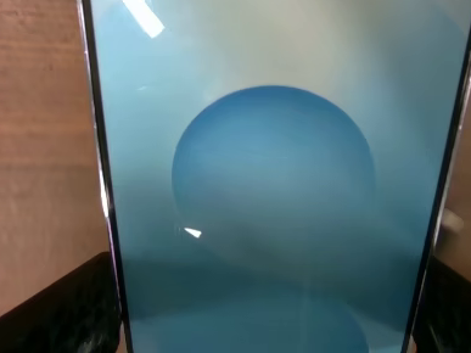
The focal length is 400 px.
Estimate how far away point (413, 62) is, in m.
0.073
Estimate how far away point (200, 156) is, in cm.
8.1
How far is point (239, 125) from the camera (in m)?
0.078
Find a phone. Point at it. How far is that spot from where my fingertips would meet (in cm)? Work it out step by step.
Where the fingertips would meet: at (265, 274), depth ~ 9.5 cm
Phone: at (281, 40), depth ~ 7.2 cm
Forward = object depth - fingertip depth = 7.2 - 9.5 = -2.3 cm
Right of the fingertips ~ 0.3 cm
Down from the fingertips ~ -5.1 cm
Straight-line distance = sqrt(forward**2 + right**2 + down**2) = sqrt((-2.3)**2 + 0.3**2 + (-5.1)**2) = 5.6 cm
